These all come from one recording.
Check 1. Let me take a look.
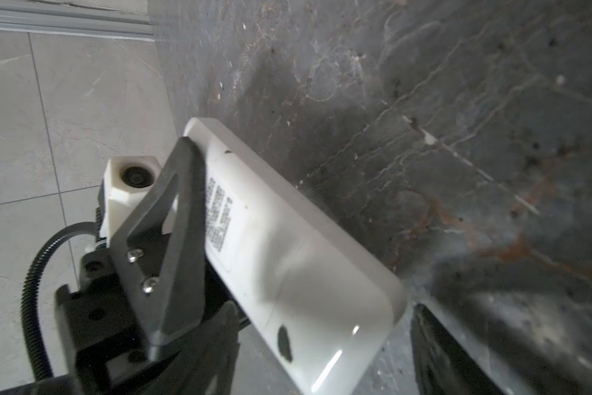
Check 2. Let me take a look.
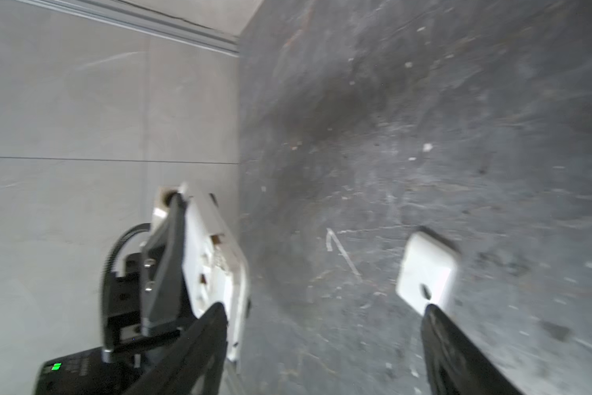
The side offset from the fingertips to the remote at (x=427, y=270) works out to 3 inches right.
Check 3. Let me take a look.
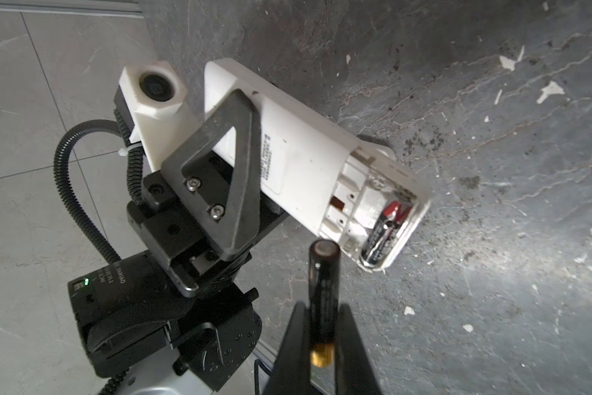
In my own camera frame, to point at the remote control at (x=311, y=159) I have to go up.
